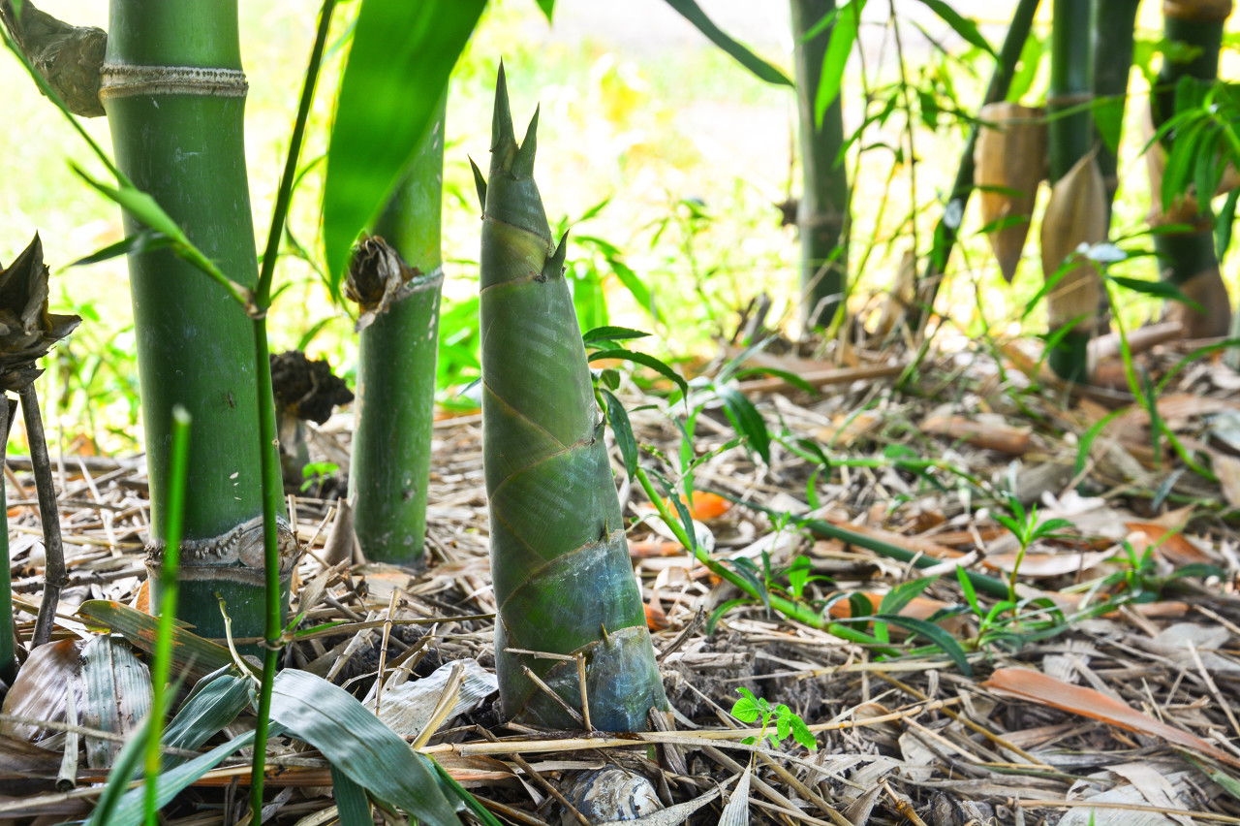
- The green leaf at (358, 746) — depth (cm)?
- Estimated at 54.7 centimeters.
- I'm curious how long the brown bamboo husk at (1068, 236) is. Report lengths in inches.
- 8.4 inches.
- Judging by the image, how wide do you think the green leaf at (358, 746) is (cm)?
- About 2.8 centimeters, judging by the image.
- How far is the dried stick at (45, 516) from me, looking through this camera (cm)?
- 61.3 centimeters or so.
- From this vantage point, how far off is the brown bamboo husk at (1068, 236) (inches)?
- The camera is 57.4 inches from the brown bamboo husk at (1068, 236).
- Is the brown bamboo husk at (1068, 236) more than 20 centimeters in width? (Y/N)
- N
